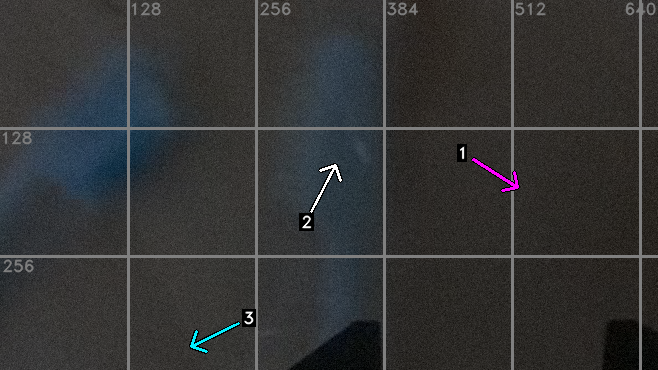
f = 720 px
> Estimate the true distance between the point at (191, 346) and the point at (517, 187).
7.7 cm
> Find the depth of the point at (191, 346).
15.2 cm
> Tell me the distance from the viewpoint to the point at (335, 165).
13.1 cm
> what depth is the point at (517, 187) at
11.5 cm
